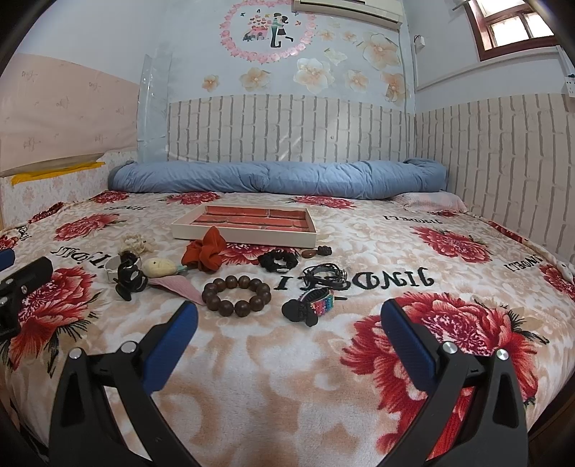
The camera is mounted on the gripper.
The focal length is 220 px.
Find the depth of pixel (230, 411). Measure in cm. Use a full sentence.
Looking through the camera, pixel (230, 411) is about 12.3 cm away.
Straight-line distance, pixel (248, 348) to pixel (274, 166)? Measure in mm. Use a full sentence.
Pixel (274, 166) lies at a distance from pixel (248, 348) of about 1032 mm.
